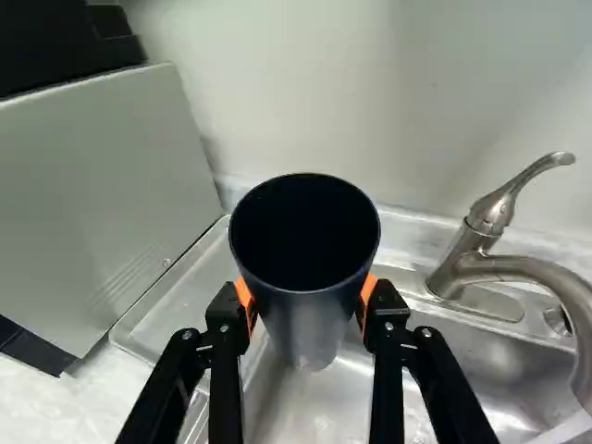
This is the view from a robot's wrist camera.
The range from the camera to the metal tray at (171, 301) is 39.2 cm.
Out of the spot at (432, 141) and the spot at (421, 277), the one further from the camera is the spot at (421, 277).
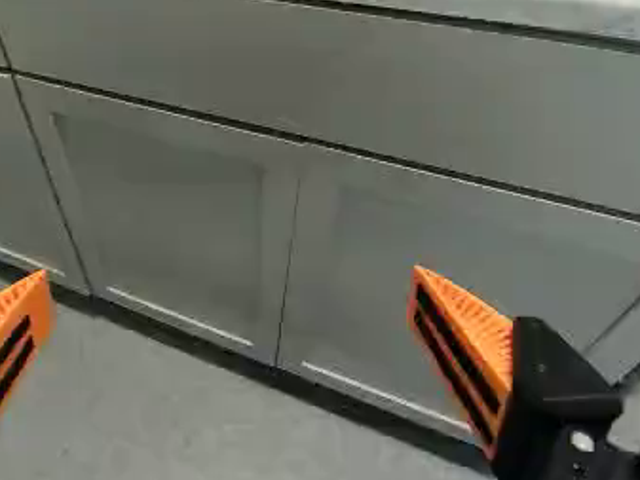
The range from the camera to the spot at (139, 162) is 63.6 cm.
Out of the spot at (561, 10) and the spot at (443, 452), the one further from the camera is the spot at (443, 452).
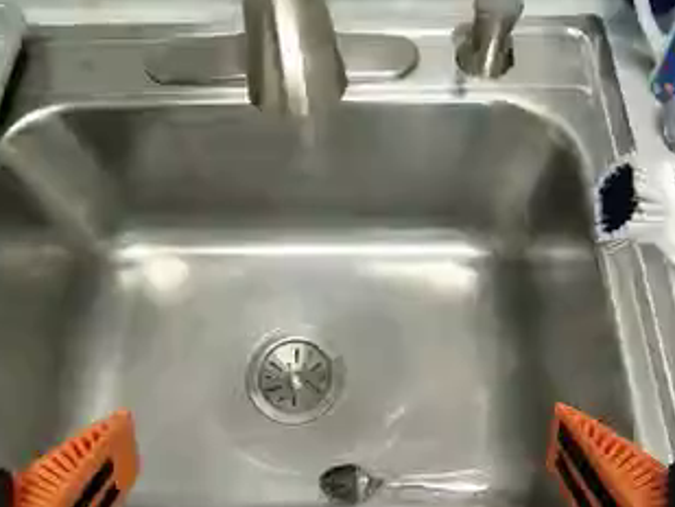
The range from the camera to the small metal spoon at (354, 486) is 52.5 cm.
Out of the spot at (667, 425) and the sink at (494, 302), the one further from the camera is the sink at (494, 302).
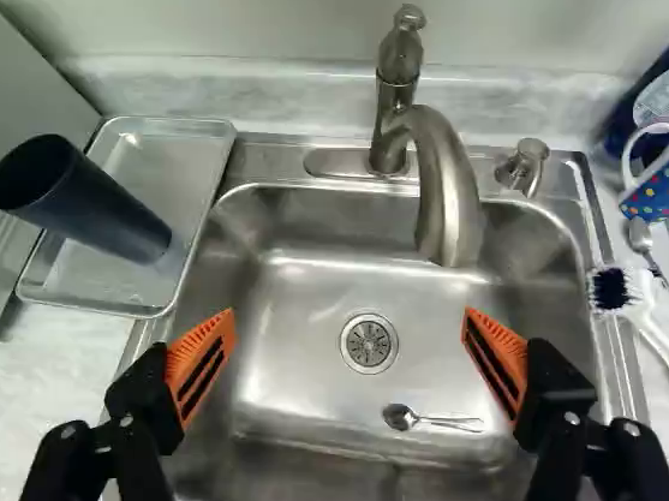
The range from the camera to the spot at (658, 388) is 30.6 cm.
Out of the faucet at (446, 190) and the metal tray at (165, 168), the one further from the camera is the metal tray.
